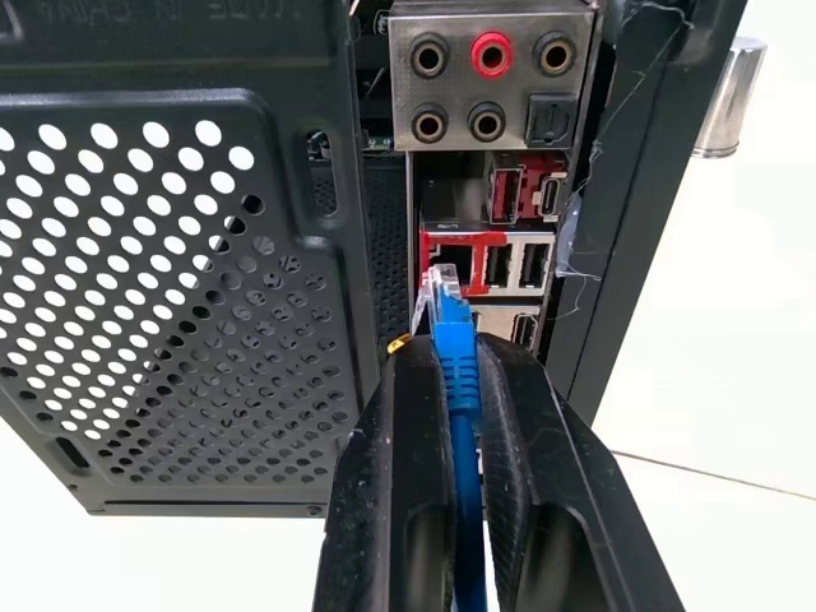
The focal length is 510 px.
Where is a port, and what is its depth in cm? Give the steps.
Location: (497, 270)
Endpoints: (495, 286), (500, 246)
Apparent span = √((500 - 495)² + (286 - 246)²) = 40 px
Real span ≈ 1.0 cm
Depth = focal length · real span / apparent span = 510 · 1.0 / 40 = 12.8 cm
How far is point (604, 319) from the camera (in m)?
0.134
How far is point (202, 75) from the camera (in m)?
0.096
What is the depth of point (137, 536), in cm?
19.6
